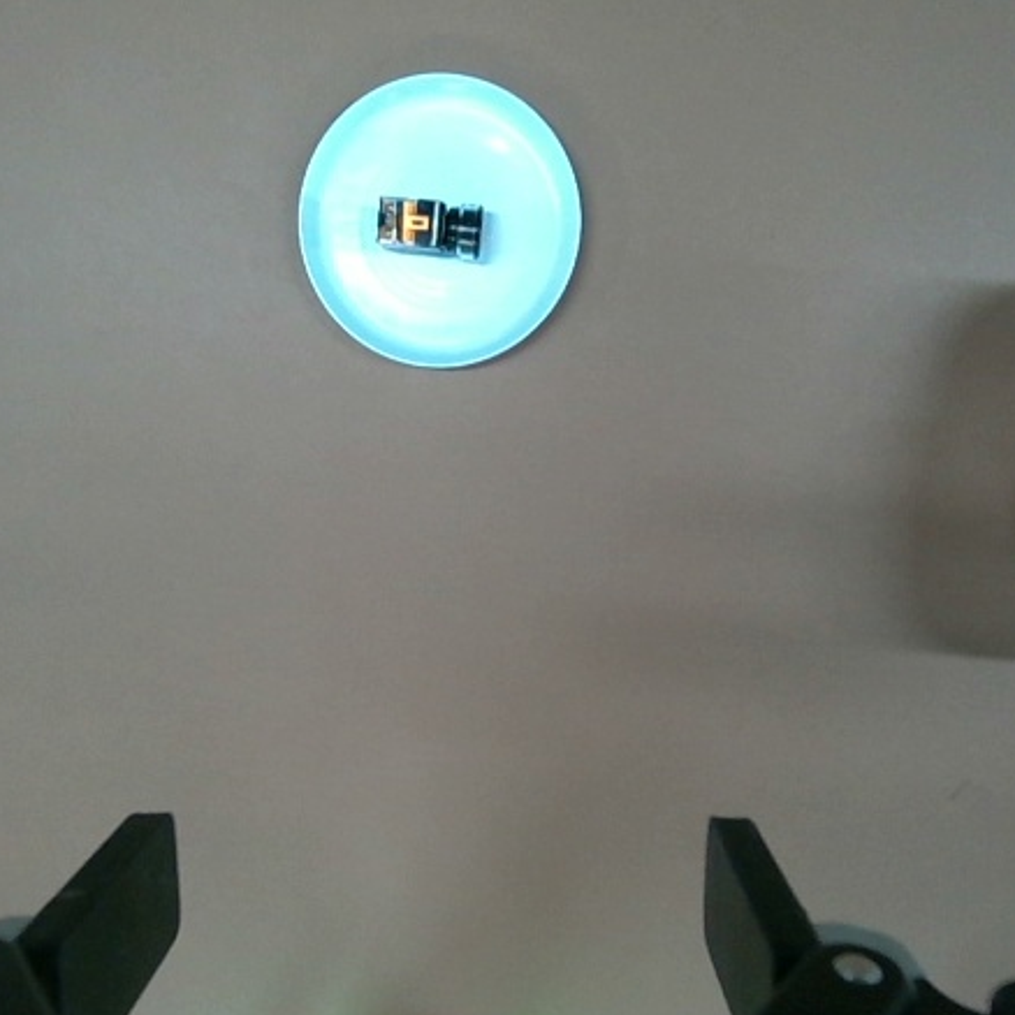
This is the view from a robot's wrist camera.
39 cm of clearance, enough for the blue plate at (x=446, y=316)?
yes
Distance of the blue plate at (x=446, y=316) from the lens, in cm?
Estimated at 60.7 cm.
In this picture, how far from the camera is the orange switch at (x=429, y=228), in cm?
It's 57.3 cm away.
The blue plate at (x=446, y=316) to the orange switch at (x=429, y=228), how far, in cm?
~6.0 cm
